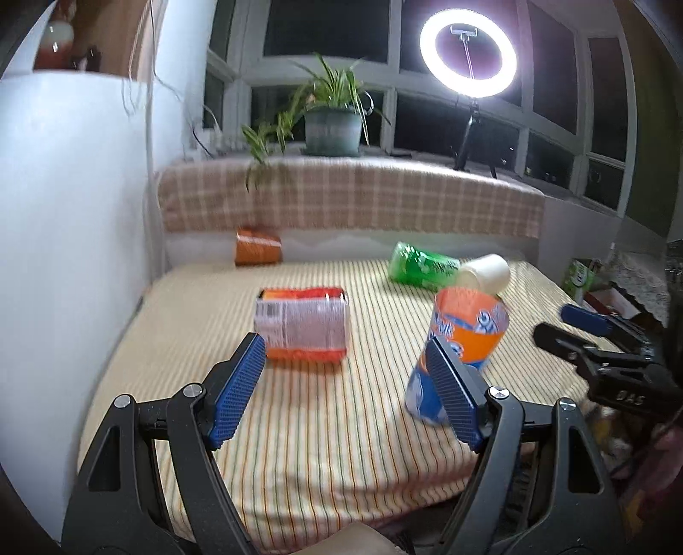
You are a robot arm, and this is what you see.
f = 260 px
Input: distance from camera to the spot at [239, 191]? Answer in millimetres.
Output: The z-distance from the camera to the spot at [239, 191] is 449 mm.
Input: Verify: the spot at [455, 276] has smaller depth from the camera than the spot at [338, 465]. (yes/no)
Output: No.
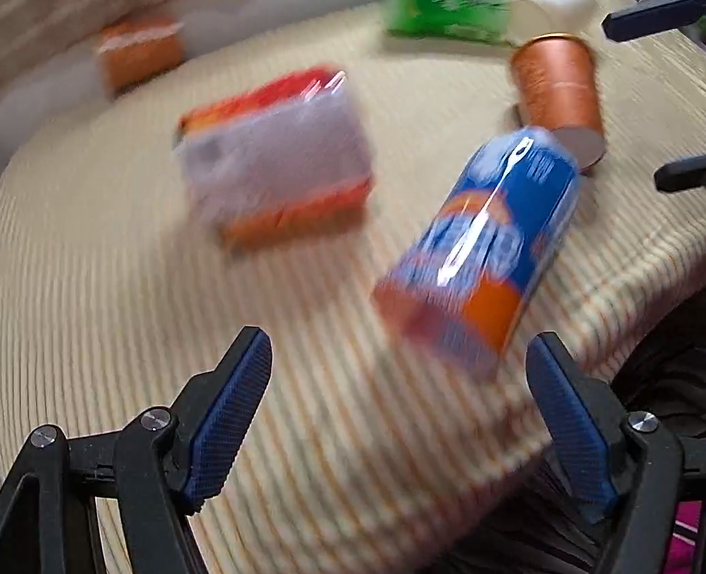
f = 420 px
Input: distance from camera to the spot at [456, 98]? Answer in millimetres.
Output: The z-distance from the camera to the spot at [456, 98] is 304 mm.
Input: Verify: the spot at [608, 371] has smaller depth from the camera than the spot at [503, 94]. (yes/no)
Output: Yes.
